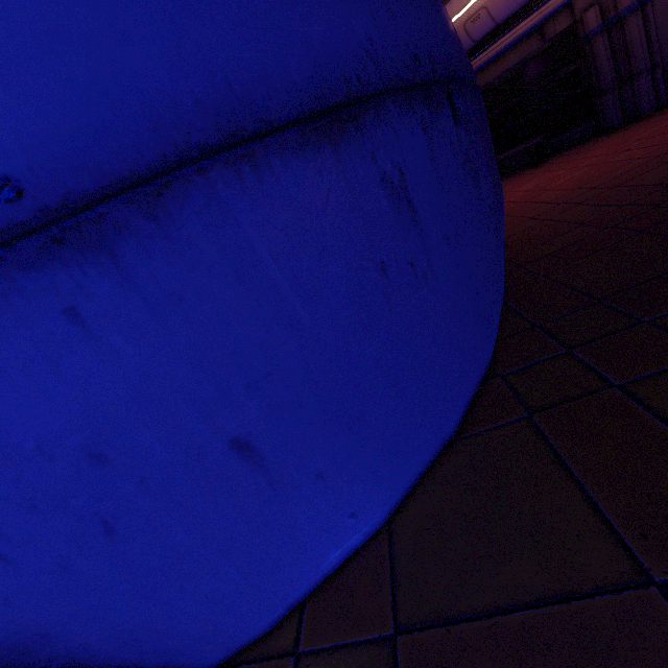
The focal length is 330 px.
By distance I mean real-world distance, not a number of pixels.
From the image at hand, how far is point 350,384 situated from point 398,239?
0.58m

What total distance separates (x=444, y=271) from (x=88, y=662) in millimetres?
1901

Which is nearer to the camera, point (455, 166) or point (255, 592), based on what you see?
point (255, 592)

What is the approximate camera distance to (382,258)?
4.06ft

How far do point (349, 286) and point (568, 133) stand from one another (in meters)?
11.3

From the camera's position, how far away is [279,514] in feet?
4.00

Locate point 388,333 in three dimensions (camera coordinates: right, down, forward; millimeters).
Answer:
(211, -2, 1286)

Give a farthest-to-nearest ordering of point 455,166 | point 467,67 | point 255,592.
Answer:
point 467,67, point 455,166, point 255,592

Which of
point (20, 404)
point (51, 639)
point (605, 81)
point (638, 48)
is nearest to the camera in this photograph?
point (20, 404)

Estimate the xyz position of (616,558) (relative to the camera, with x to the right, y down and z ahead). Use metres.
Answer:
(0.97, 0.77, 1.15)

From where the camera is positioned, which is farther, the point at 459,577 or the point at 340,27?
the point at 459,577

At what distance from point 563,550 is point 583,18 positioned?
36.2 feet

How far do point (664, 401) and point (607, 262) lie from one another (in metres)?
1.81

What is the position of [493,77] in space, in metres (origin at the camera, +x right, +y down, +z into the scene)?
(4.54, -7.31, 9.52)

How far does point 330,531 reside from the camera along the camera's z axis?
1.41 metres

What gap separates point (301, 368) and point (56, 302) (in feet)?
2.11

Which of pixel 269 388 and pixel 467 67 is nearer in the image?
pixel 269 388

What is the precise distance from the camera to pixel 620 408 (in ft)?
5.33

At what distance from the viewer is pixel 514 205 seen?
6.38 m

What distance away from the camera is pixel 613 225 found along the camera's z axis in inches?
135

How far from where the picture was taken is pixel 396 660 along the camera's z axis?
1202mm

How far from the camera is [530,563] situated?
4.12 feet

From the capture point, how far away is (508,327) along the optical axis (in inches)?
108
